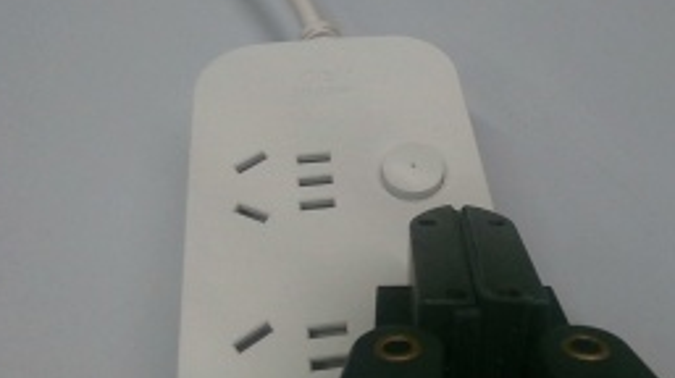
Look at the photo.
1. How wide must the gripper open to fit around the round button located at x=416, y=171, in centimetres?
1.4cm
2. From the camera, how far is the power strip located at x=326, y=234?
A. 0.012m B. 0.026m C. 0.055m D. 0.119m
D
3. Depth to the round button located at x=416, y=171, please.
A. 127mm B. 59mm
A
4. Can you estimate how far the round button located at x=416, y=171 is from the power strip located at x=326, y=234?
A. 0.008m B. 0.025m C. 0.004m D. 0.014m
B
